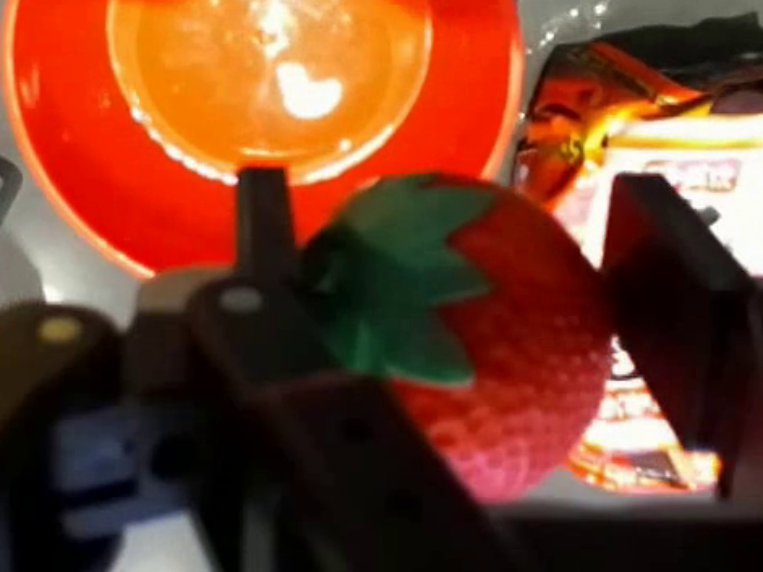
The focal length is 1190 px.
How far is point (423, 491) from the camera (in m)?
0.089
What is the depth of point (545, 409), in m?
0.151
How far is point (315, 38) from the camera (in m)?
0.363
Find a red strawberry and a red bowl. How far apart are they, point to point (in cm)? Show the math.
Red strawberry: at (456, 286), depth ≈ 15.4 cm
Red bowl: at (261, 5), depth ≈ 36.1 cm
Difference across the image ≈ 6.1 cm
Depth difference = 36.1 - 15.4 = 20.7 cm
Straight-line distance = sqrt(difference across the image^2 + depth difference^2) = sqrt(6.1^2 + 20.7^2) = 21.6 cm
